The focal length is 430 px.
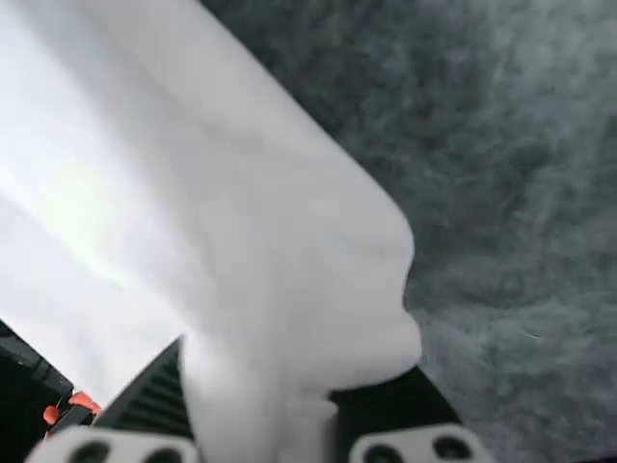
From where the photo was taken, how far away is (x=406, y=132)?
0.096m

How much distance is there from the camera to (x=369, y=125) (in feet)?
0.319

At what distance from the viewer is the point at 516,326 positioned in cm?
13.8

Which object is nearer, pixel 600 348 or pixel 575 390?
pixel 600 348

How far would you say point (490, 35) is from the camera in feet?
0.254

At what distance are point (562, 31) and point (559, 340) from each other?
0.100 meters

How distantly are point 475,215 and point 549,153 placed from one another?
23 mm

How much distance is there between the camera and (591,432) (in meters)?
0.177

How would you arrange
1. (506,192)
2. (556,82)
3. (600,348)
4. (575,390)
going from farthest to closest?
(575,390) > (600,348) > (506,192) > (556,82)

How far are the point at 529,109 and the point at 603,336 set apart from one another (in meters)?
0.084

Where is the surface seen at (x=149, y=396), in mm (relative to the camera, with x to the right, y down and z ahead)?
(-33, 32, 84)

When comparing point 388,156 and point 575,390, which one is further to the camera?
point 575,390

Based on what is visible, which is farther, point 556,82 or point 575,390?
point 575,390

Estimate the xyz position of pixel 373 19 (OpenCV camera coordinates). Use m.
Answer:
(0.010, -0.039, 0.080)

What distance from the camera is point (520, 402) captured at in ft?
0.569

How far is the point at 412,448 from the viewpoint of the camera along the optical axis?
7.4 cm

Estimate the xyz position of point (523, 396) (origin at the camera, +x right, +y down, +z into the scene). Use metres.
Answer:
(0.080, 0.064, 0.169)

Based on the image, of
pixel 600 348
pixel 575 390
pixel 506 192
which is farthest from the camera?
pixel 575 390

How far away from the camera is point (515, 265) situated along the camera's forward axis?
0.389 ft

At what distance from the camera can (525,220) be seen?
10.6 centimetres

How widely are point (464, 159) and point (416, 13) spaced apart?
34 millimetres

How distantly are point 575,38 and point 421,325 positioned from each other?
0.102 meters

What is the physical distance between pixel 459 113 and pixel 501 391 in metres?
0.126
